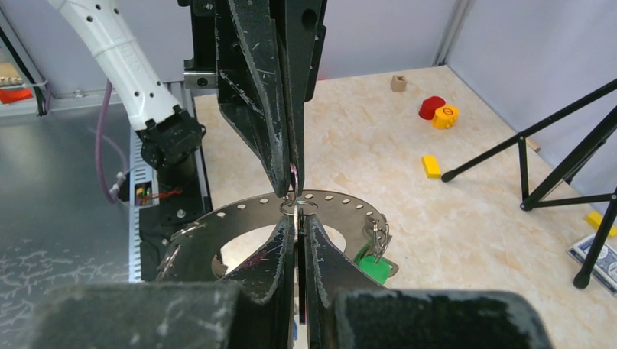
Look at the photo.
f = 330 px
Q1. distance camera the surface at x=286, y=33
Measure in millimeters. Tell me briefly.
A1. The distance between the lens and the surface at x=286, y=33 is 144 millimeters.

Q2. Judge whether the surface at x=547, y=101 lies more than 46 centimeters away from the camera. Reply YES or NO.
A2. YES

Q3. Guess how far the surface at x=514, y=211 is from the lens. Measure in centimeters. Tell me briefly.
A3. Along the camera's viewing axis, the surface at x=514, y=211 is 61.7 centimeters out.

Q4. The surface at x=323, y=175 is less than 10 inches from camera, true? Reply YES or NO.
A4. NO

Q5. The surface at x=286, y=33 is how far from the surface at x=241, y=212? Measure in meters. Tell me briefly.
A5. Between the surface at x=241, y=212 and the surface at x=286, y=33, the distance is 0.088 meters.

